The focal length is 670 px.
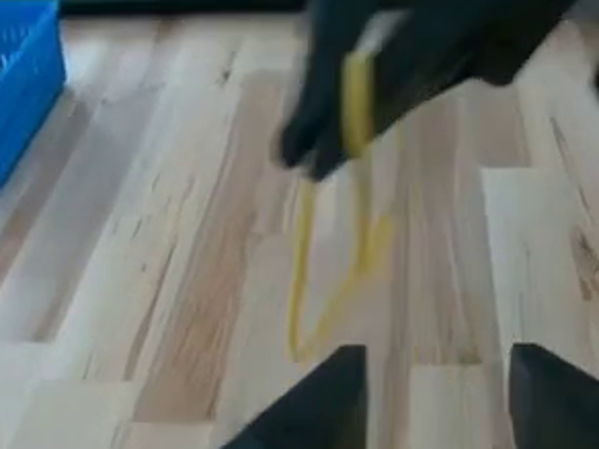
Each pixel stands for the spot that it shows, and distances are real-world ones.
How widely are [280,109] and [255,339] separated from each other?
0.194 meters

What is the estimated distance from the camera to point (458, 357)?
30.5 cm

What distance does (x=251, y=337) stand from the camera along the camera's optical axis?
33.2 cm

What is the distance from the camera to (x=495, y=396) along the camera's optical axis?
0.944ft

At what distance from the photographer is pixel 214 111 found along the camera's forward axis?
0.479 m

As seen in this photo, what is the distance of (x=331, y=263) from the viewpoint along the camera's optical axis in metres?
0.361

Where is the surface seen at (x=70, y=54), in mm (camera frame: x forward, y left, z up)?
(558, 177, 133)

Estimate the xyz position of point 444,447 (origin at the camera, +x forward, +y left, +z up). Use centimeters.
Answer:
(27.5, -6.2, -9.6)

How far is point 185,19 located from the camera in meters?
0.581

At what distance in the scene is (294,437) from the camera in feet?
0.233

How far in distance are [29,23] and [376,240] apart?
1.016 ft

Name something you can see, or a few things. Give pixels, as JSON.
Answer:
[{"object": "yellow rubber band", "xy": [304, 277]}]

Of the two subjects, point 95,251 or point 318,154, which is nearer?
point 318,154

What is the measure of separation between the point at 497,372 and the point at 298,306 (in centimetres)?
10.4

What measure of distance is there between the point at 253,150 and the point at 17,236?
0.485 feet

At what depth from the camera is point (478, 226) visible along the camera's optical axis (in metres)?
0.365

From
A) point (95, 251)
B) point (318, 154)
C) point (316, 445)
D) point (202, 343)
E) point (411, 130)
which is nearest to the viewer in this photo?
point (316, 445)

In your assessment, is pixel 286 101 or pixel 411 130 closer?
pixel 411 130
